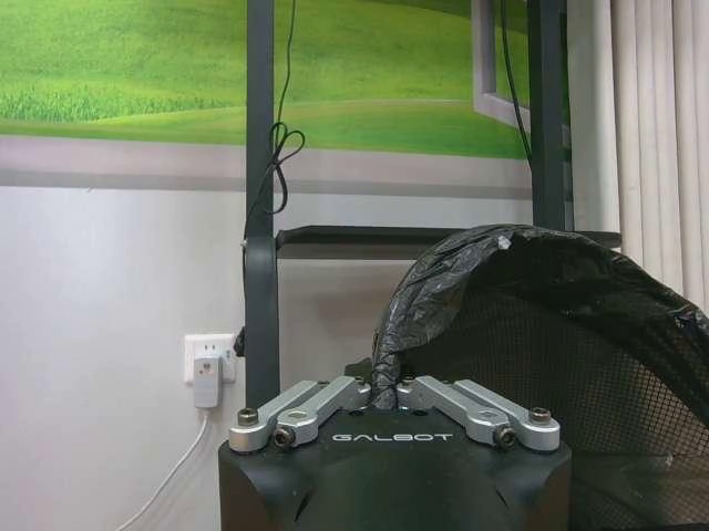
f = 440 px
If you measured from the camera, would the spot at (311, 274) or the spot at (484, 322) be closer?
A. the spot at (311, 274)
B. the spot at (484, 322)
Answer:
B
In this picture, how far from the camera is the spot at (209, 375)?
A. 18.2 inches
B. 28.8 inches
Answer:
B
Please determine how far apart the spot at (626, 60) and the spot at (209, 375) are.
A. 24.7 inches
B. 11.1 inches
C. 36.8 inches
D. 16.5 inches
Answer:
C
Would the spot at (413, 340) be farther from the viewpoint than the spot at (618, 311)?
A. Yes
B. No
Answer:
B
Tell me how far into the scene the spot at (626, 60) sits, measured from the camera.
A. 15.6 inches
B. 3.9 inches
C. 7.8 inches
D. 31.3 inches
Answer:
D
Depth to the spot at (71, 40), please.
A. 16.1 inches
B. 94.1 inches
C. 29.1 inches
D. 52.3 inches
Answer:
C
